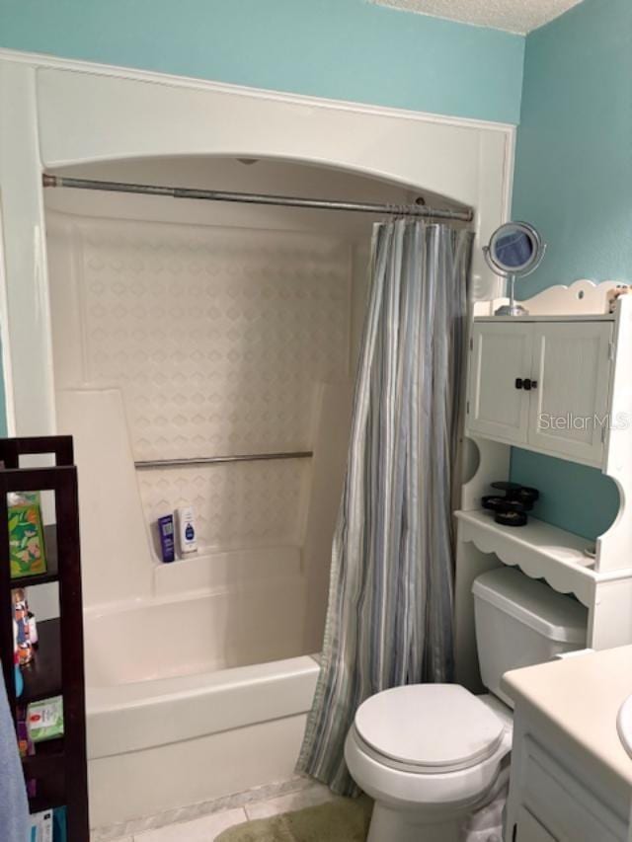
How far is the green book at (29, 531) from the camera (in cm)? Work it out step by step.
Opposite edges: (24, 493), (29, 577)
Real size ≈ 17.9 cm
Size in pixels = √((29 − 24)² + (577 − 493)²) = 84 px
Focal length ≈ 620 px
Depth = focal length × real size ÷ size in pixels = 620 × 17.9 ÷ 84 = 132.1 cm
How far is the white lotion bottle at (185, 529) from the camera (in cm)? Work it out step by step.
Opposite edges: (183, 507), (188, 555)
Real size ≈ 21.9 cm
Size in pixels = √((188 − 183)² + (555 − 507)²) = 48 px
Depth = focal length × real size ÷ size in pixels = 620 × 21.9 ÷ 48 = 282.9 cm
